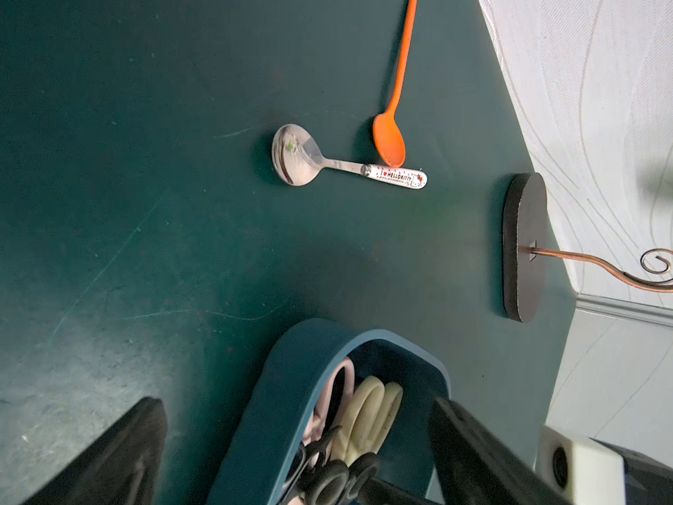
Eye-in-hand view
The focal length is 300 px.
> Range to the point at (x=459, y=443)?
roughly 0.087 m
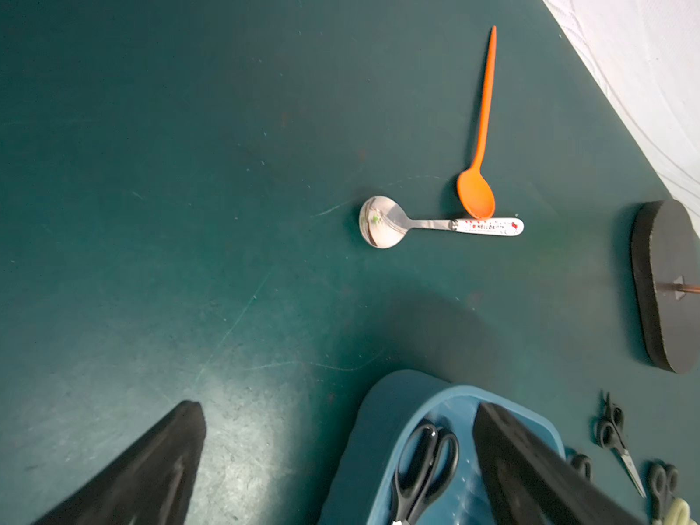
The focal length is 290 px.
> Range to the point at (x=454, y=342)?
roughly 0.264 m
